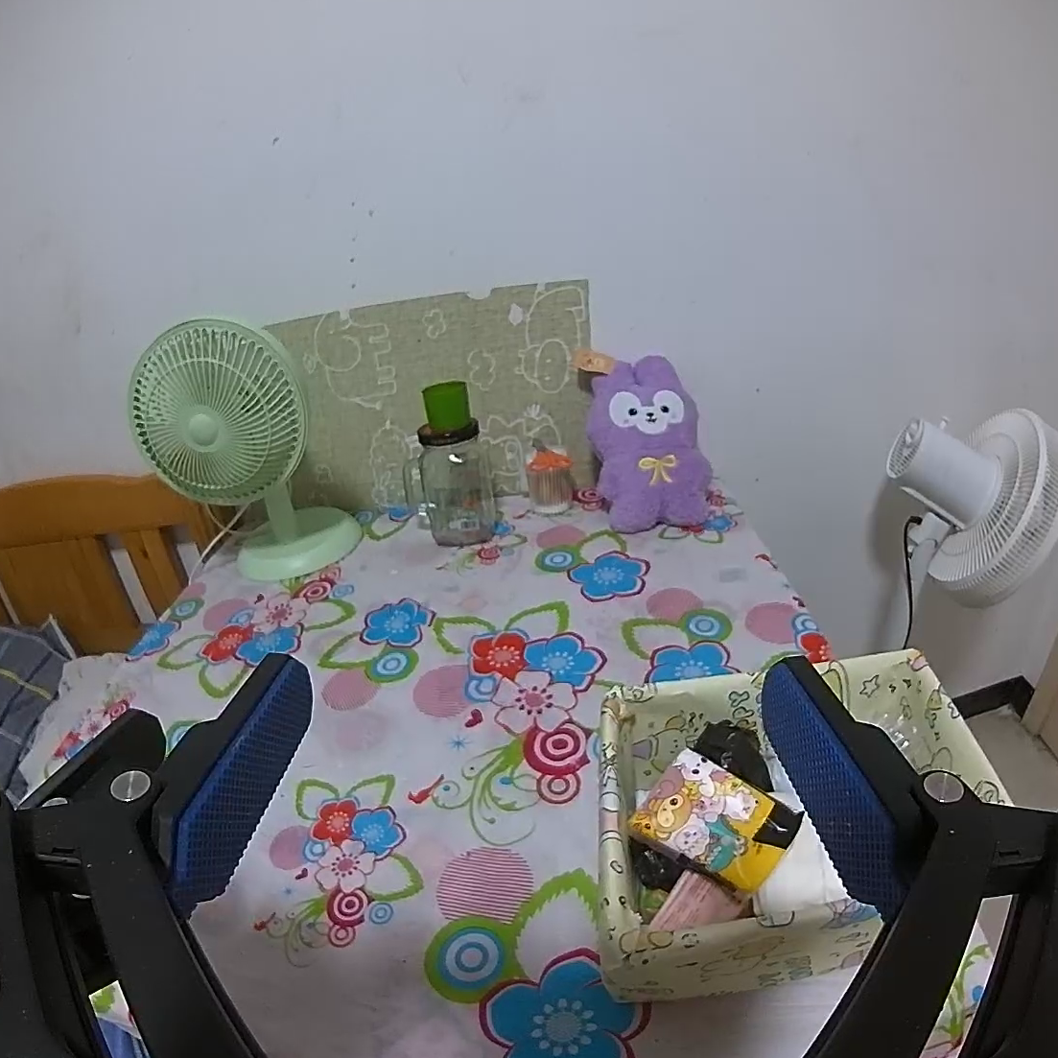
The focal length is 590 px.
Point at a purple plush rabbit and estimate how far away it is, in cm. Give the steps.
Position in the image: (644, 418)
Endpoints: (599, 455), (696, 435)
Size in pixels = sqrt((696 - 599)**2 + (455 - 435)**2) = 99 px
Physical size ~ 12.2 cm
Depth = focal length * physical size / size in pixels = 590 * 12.2 / 99 = 72.7 cm
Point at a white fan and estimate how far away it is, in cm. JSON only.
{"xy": [996, 492], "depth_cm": 61.2}
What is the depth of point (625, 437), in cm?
68.8
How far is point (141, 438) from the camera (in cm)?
56.6
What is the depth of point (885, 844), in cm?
6.0
